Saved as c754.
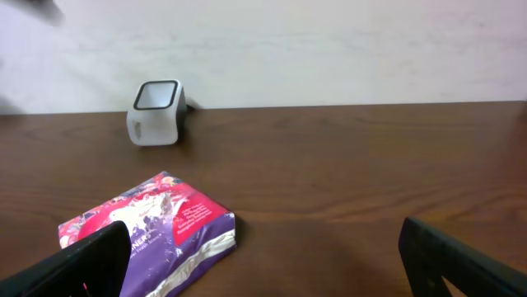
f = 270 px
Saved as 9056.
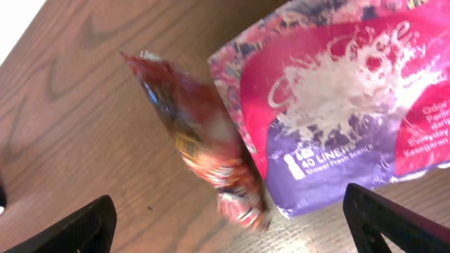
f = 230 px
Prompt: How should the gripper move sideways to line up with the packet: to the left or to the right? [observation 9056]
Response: Right

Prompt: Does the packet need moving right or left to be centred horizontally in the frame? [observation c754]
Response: Right

